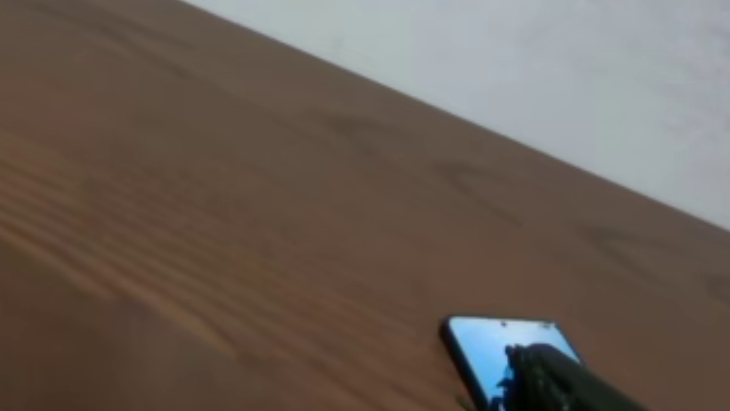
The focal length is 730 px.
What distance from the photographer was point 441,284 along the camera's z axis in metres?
0.43

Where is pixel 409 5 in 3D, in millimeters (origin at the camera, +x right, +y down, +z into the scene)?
(35, -161, 589)

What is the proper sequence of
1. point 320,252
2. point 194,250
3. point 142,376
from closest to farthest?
point 142,376, point 194,250, point 320,252

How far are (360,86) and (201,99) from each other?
0.532ft

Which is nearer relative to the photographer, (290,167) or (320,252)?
(320,252)

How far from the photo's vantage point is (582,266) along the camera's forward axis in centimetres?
51.5

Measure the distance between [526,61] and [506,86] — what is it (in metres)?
0.03

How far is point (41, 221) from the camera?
1.101ft

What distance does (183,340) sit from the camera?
320 millimetres

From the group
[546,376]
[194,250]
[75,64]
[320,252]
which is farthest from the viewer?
[75,64]

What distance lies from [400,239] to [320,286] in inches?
3.20

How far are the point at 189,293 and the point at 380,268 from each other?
0.12m

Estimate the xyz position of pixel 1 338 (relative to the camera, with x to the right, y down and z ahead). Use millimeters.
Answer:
(-145, 54, 278)

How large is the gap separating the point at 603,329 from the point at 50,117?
13.64 inches

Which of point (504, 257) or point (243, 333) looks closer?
point (243, 333)

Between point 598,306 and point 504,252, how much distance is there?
0.205 ft

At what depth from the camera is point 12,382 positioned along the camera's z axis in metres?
0.27

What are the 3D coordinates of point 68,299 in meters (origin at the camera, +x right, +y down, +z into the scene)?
(-0.130, 0.042, 0.308)

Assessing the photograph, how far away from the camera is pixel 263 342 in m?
0.34

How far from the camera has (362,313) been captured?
38.5 cm

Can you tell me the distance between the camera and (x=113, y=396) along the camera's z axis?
0.927 ft

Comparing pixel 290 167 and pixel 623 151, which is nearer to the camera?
pixel 290 167

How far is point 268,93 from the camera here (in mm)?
530
